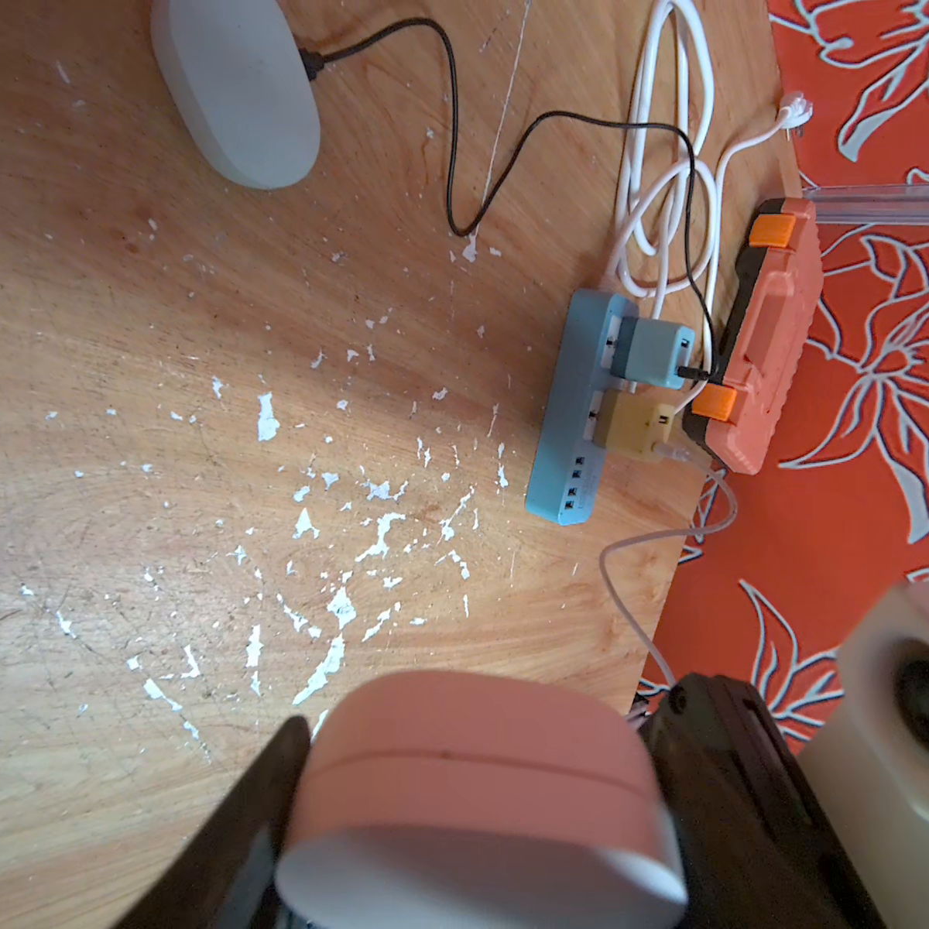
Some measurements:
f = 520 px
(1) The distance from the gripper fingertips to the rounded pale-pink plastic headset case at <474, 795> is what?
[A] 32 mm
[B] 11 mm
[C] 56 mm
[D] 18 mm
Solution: A
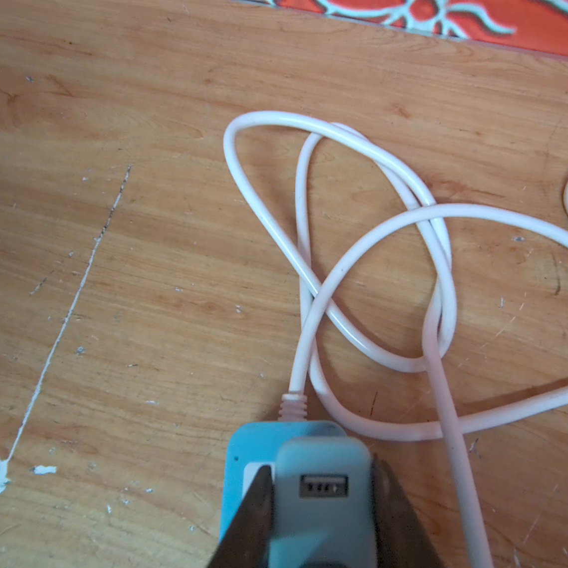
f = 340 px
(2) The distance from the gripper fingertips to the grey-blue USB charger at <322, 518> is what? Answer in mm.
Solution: 12 mm.
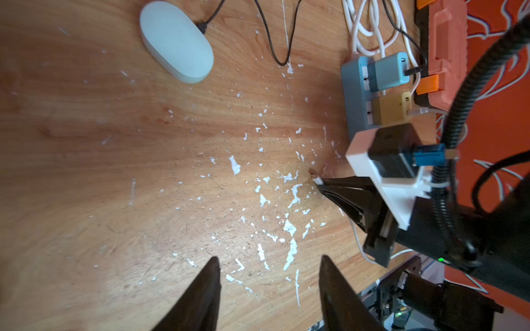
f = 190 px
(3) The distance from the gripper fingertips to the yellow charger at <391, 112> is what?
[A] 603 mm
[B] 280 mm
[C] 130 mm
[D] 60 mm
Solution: B
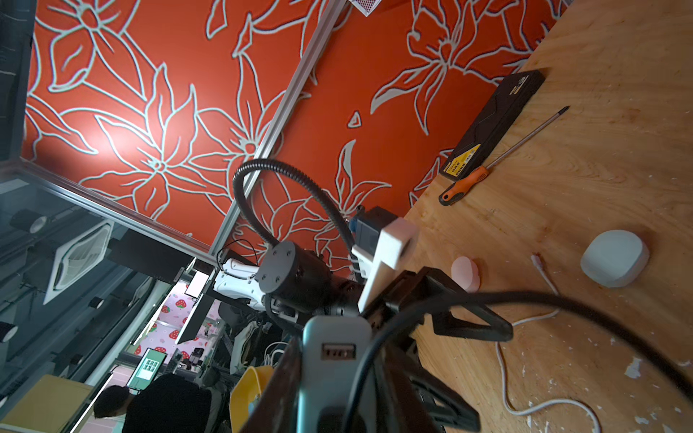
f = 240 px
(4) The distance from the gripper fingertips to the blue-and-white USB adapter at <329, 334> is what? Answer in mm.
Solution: 11 mm.
